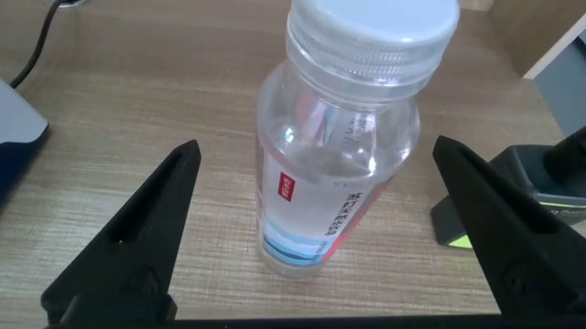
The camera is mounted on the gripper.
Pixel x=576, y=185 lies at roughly 162 mm from the camera.
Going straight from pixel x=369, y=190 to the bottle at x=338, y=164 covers 17 mm.
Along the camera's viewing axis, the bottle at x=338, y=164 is 92 mm out.
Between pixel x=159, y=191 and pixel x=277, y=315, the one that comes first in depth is pixel x=159, y=191.
